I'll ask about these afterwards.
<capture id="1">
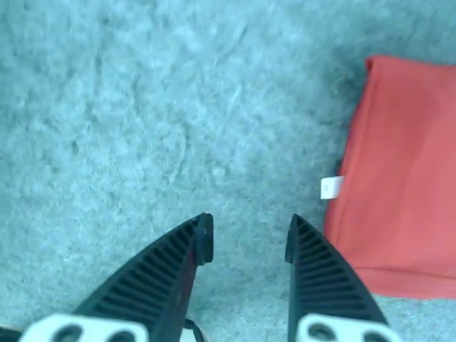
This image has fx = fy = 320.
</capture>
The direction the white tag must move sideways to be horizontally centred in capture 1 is left.
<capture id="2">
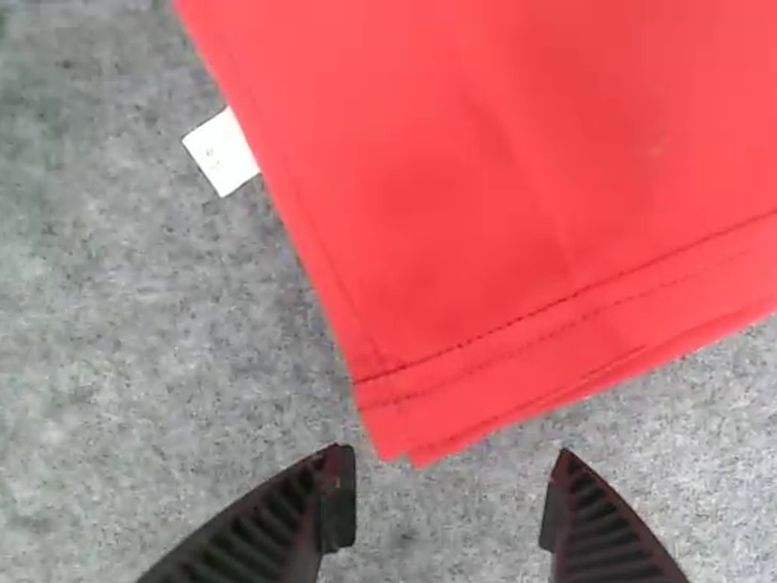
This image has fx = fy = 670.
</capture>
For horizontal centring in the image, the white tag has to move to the right.
